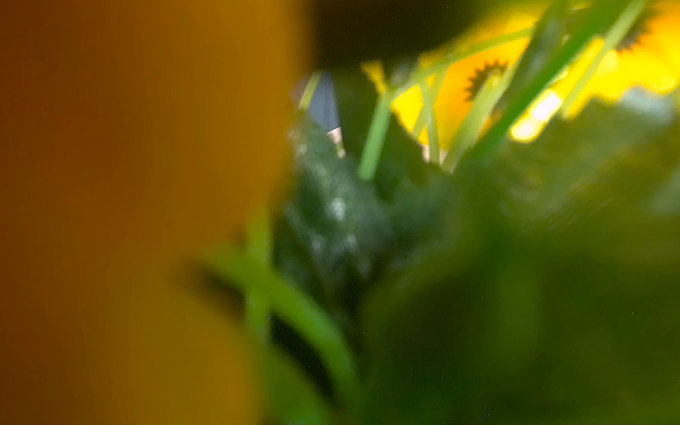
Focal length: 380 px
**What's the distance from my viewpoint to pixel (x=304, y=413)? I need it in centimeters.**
7.2 cm

